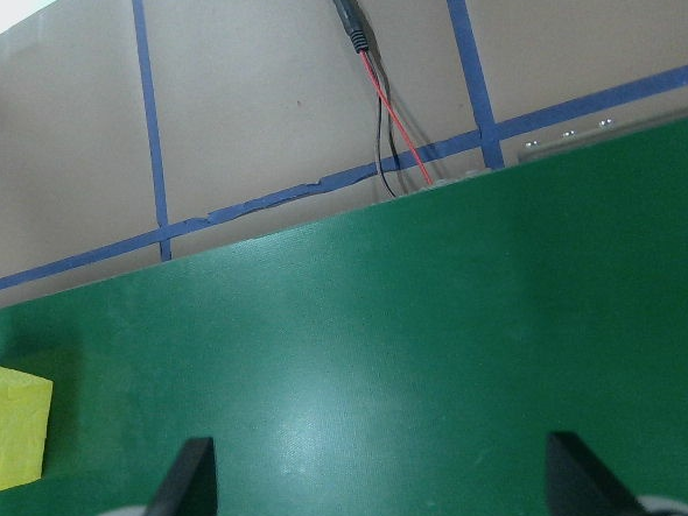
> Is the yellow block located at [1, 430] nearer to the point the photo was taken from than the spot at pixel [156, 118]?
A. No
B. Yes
B
